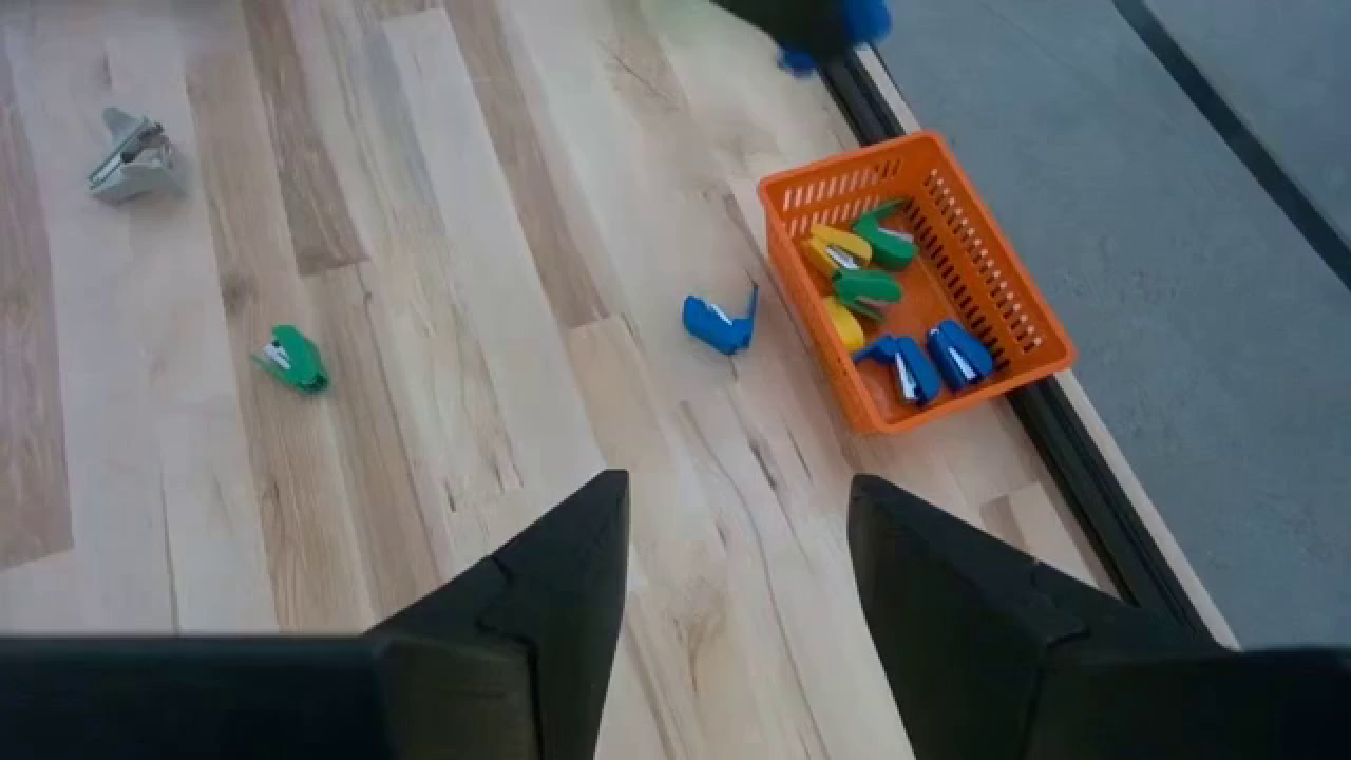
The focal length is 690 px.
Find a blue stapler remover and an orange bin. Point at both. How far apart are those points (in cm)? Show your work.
Blue stapler remover: pixel (725, 330), depth ≈ 38.1 cm
Orange bin: pixel (967, 286), depth ≈ 39.1 cm
Offset in the image plane ≈ 14.2 cm
Depth offset = 39.1 - 38.1 = 1.0 cm
Straight-line distance = √(offset in the image plane² + depth offset²) = √(14.2² + 1.0²) = 14.2 cm
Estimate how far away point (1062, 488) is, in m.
0.371
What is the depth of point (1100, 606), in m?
0.065
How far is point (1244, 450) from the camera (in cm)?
130.1
